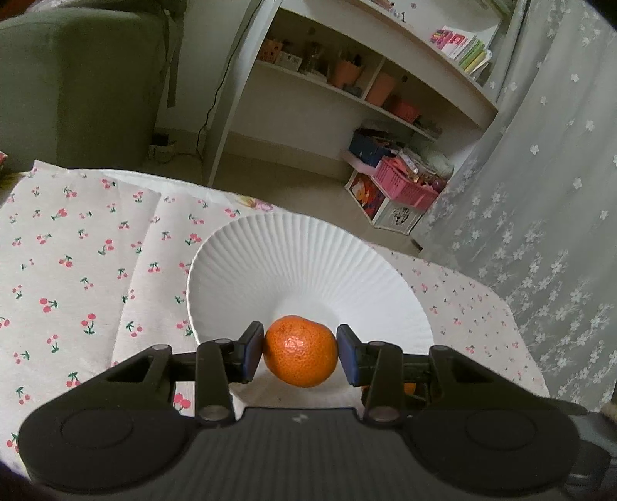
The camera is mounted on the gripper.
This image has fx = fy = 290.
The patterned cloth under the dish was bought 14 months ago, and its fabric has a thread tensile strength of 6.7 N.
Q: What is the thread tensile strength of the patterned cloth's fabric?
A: The thread tensile strength of the cloth's fabric is 6.7 N.
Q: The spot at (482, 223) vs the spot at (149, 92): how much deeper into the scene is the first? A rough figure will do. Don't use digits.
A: thirty-one centimetres
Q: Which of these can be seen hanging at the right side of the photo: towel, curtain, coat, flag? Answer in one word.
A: Curtain
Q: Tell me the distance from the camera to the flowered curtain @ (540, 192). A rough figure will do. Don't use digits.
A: sixty-six centimetres
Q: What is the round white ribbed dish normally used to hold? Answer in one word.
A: Food
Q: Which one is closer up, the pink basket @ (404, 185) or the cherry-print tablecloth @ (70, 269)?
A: the cherry-print tablecloth
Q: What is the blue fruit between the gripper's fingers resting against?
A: The fruit between the gripper's fingers is orange, not blue, and there is a white ribbed dish behind it.
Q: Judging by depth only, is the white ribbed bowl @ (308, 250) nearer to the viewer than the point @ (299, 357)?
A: no
